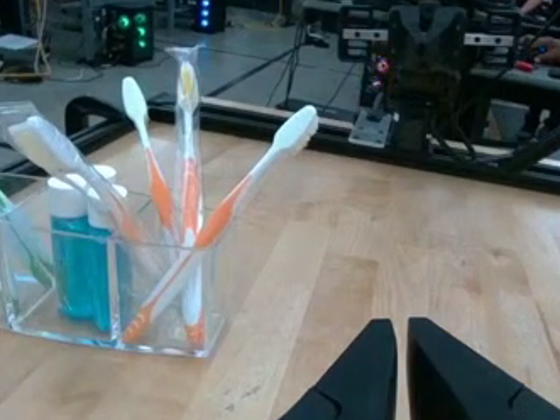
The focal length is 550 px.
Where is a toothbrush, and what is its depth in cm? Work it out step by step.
Position in the image: (298, 127)
Edges: (123, 334), (314, 110)
Apparent span = √((314 - 123)² + (334 - 110)²) = 294 px
Actual span ≈ 18.2 cm
Depth = focal length · actual span / apparent span = 550 · 18.2 / 294 = 34.0 cm
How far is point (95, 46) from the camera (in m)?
4.303
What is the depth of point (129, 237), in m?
0.311
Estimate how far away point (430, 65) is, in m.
0.546
